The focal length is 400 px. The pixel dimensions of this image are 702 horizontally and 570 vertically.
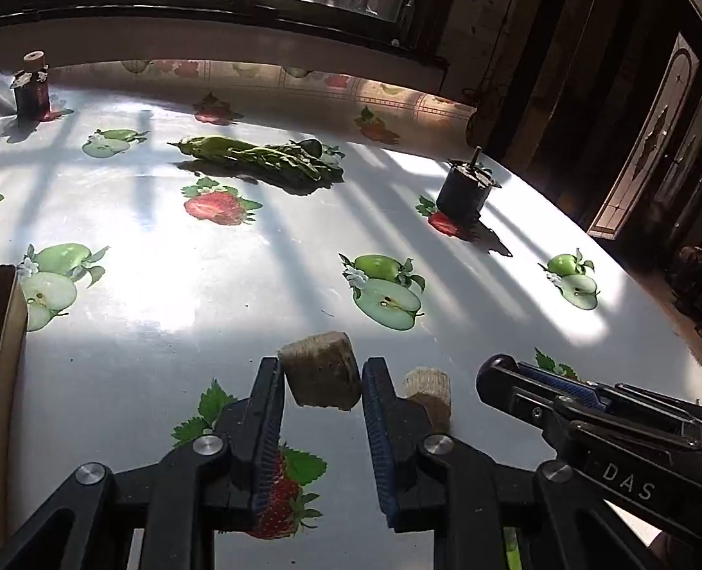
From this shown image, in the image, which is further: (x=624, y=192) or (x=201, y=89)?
(x=624, y=192)

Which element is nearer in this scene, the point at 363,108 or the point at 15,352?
the point at 15,352

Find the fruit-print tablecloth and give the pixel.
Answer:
(197, 283)

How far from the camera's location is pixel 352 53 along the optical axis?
3.711ft

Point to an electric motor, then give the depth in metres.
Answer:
(464, 193), 0.444 metres

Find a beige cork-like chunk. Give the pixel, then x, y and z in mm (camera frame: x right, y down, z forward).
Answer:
(320, 370), at (-9, 26, 118)

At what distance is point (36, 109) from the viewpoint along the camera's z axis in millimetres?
389

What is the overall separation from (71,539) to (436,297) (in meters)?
0.32

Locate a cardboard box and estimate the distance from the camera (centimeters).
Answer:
(14, 321), 16.3 centimeters

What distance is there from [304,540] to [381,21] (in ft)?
4.80

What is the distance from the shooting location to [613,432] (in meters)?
0.11

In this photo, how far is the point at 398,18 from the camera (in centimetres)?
118.6

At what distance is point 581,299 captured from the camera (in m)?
0.41

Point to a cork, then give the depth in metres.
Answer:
(34, 60), 0.340 metres

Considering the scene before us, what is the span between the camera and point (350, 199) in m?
0.42

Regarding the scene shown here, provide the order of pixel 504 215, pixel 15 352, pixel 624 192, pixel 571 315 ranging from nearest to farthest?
pixel 15 352 → pixel 571 315 → pixel 504 215 → pixel 624 192

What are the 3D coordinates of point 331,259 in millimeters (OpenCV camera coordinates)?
(-17, -22, 332)

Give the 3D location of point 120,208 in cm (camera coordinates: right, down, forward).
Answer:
(-20.3, -6.6, 30.1)

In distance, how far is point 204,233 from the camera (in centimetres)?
30.9

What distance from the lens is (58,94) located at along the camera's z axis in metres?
0.44

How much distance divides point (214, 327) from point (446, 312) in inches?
7.29

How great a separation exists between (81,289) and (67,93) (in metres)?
0.45
